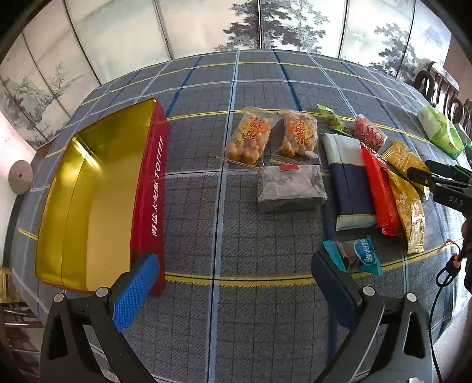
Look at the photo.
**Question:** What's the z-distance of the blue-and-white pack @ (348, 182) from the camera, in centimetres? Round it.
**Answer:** 16 centimetres.

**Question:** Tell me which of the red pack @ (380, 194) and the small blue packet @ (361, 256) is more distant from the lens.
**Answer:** The red pack.

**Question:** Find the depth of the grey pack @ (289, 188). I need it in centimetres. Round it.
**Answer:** 15 centimetres.

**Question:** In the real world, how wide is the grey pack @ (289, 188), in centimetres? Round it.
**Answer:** 4 centimetres.

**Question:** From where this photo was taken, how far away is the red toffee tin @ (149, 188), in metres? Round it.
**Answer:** 0.15 metres.

